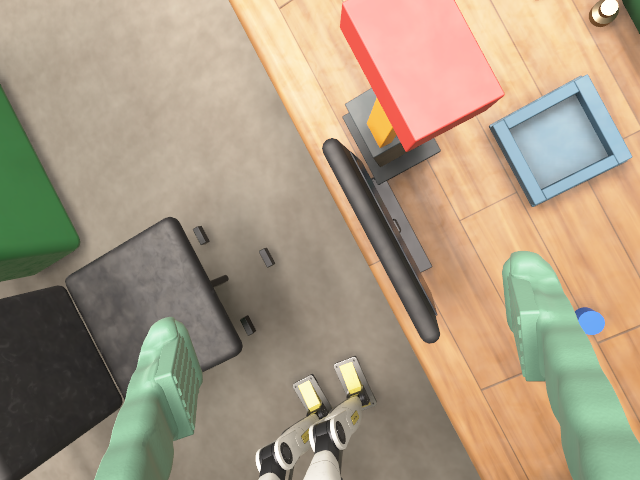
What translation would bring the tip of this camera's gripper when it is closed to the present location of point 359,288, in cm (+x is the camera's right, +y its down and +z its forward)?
(15.5, 16.9, 160.3)

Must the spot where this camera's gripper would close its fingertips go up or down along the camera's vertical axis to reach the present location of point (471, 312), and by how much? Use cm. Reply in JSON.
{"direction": "down", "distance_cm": 11.6}

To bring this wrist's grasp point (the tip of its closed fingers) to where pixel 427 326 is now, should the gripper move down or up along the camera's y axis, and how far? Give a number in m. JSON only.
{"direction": "down", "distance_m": 0.092}

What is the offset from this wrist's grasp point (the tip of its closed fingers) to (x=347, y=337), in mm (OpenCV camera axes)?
(107, 380, 1631)

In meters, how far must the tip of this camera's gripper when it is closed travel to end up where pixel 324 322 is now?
1.676

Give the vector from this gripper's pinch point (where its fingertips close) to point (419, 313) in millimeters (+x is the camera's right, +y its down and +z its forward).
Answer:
(134, 73, 442)

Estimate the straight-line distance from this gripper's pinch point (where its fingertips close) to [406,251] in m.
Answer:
0.543

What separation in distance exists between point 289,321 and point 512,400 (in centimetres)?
111.1

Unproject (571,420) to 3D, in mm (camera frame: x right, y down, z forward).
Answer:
(54, 38, 91)

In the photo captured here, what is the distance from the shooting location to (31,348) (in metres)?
1.207

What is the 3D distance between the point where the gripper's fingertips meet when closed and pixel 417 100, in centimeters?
28.1

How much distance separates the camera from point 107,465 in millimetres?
106

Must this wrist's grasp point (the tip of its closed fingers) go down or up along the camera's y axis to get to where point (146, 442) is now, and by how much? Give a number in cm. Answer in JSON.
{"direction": "down", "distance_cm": 2.2}

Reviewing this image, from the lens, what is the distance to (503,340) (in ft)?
2.836

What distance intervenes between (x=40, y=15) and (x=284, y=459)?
2.171 meters

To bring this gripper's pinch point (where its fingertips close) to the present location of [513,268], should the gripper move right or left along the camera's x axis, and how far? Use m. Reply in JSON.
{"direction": "right", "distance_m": 0.059}

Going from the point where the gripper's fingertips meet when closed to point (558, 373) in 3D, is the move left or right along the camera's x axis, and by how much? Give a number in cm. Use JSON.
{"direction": "right", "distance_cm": 4.9}

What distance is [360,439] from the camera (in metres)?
1.832

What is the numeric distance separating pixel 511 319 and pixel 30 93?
244.6 cm

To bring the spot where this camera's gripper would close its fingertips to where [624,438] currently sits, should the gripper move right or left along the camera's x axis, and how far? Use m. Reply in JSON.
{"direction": "right", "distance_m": 0.049}
